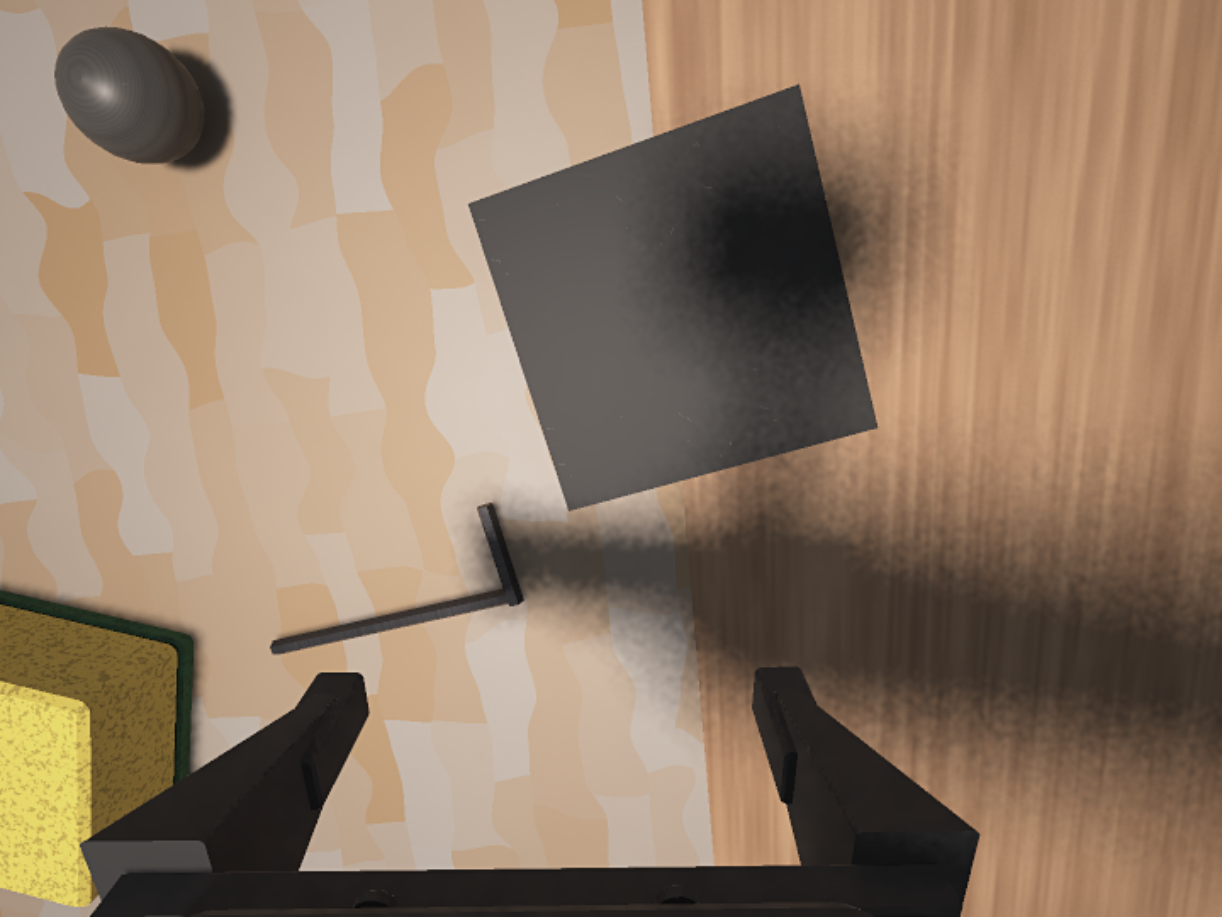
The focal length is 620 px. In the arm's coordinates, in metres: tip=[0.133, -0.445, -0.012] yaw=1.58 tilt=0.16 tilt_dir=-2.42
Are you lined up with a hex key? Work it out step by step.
Hex key: pixel (430, 612)
Spot straight below the gripper: (601, 558)
Error right in the image: about -0.052 m
Error up in the image: about -0.017 m
Image right, in the arm's axes = (cos(yaw), sin(yaw)) = (cos(1.58), sin(1.58)) = (-0.009, 1.000)
Image up, in the arm's axes = (-sin(yaw), cos(yaw)) = (-1.000, -0.009)
Move = error right * image right + error up * image up = -0.052 * (-0.009, 1.000) + (-0.017) * (-1.000, -0.009) = (0.017, -0.052) m
New position = tip + move = (0.133, -0.445) + (0.017, -0.052) = (0.150, -0.497) m
Length of the move = sqrt(0.017^2 + (-0.052)^2) = 0.055 m
Lined up (within 0.02 m)? 0.055 >= 0.02, so no
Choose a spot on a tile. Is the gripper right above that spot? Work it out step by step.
Tile: pixel (679, 303)
Spot straight below the gripper: (601, 558)
Error right in the image: about 0.023 m
Error up in the image: about 0.073 m
Image right, in the arm's axes = (cos(yaw), sin(yaw)) = (cos(1.58), sin(1.58)) = (-0.009, 1.000)
Image up, in the arm's axes = (-sin(yaw), cos(yaw)) = (-1.000, -0.009)
Move = error right * image right + error up * image up = 0.023 * (-0.009, 1.000) + 0.073 * (-1.000, -0.009) = (-0.073, 0.022) m
New position = tip + move = (0.133, -0.445) + (-0.073, 0.022) = (0.060, -0.423) m
Length of the move = sqrt((-0.073)^2 + 0.022^2) = 0.076 m
Lined up (within 0.02 m)? 0.076 >= 0.02, so no
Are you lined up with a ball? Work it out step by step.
Ball: pixel (129, 95)
Spot straight below the gripper: (601, 558)
Error right in the image: about -0.105 m
Error up in the image: about 0.121 m
Image right, in the arm's axes = (cos(yaw), sin(yaw)) = (cos(1.58), sin(1.58)) = (-0.009, 1.000)
Image up, in the arm's axes = (-sin(yaw), cos(yaw)) = (-1.000, -0.009)
Move = error right * image right + error up * image up = -0.105 * (-0.009, 1.000) + 0.121 * (-1.000, -0.009) = (-0.120, -0.106) m
New position = tip + move = (0.133, -0.445) + (-0.120, -0.106) = (0.013, -0.551) m
Length of the move = sqrt((-0.120)^2 + (-0.106)^2) = 0.160 m
Lined up (within 0.02 m)? 0.160 >= 0.02, so no
